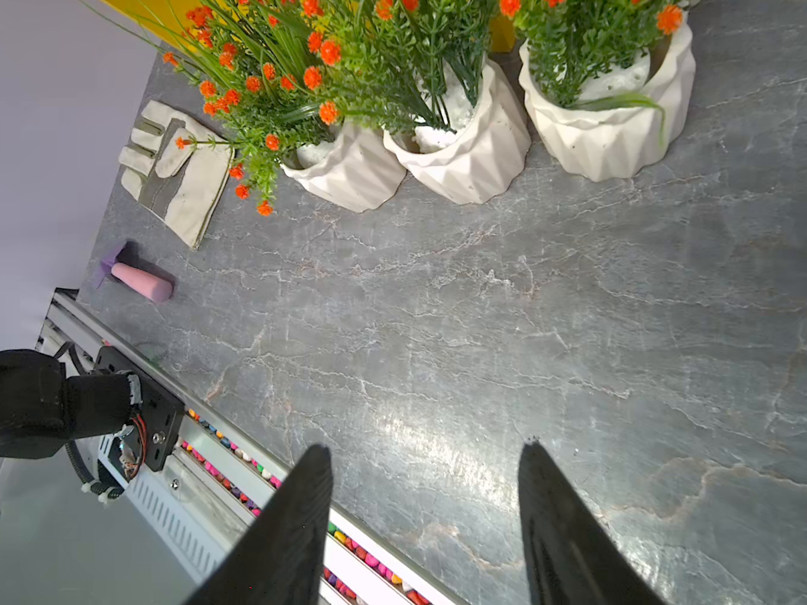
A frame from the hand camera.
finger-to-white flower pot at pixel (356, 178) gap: 24.1 cm.
